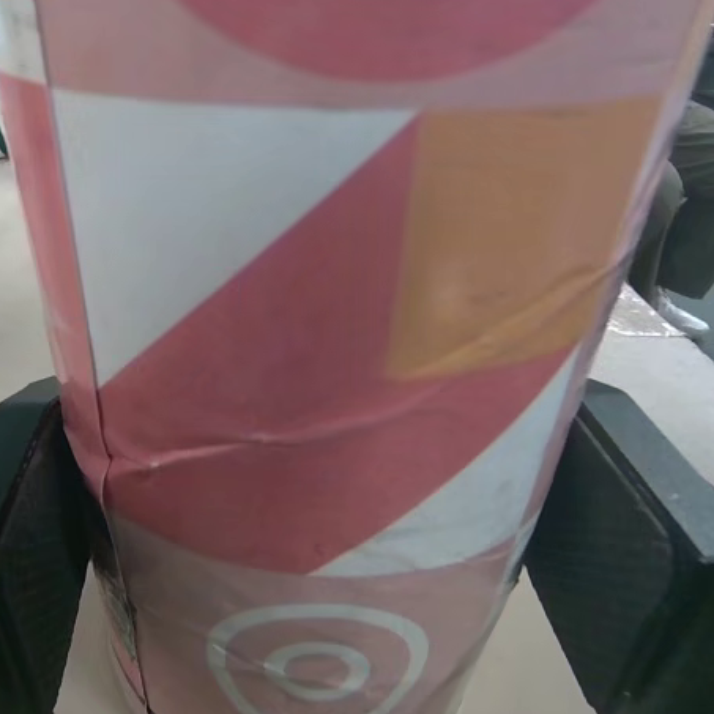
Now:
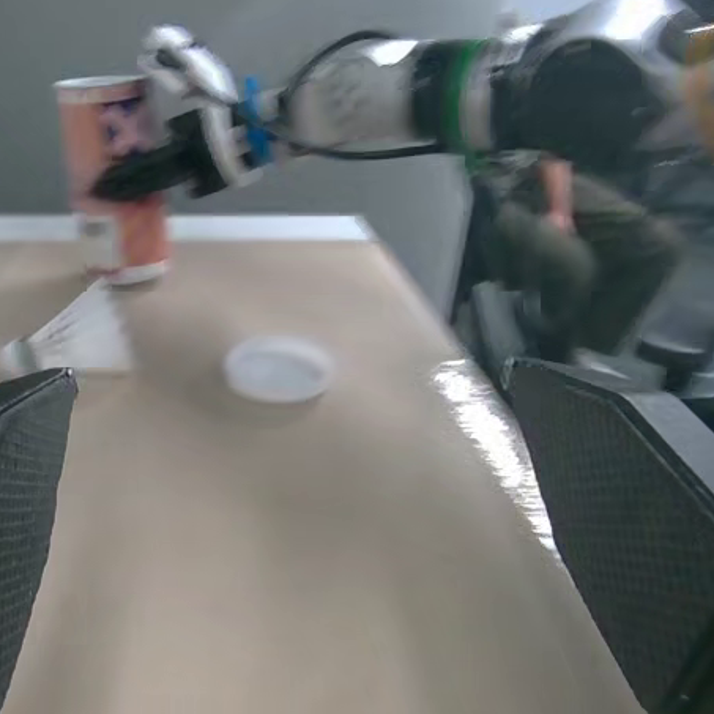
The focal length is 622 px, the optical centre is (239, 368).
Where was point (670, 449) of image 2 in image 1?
on the gripper
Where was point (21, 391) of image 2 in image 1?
on the gripper
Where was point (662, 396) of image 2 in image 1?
on the gripper
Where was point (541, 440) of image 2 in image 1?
on the gripper
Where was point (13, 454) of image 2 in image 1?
on the gripper
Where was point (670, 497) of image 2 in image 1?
on the gripper
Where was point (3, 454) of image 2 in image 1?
on the gripper
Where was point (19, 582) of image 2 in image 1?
on the gripper
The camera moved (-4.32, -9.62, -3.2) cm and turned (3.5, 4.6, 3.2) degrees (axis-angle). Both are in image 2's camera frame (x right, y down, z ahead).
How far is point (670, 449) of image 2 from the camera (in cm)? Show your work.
Same point in image 1: it moves with the camera, so can't triangulate
Estimated depth ≈ 6.4 cm
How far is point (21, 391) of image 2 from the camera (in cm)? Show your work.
Same point in image 1: it moves with the camera, so can't triangulate
Estimated depth ≈ 8.1 cm
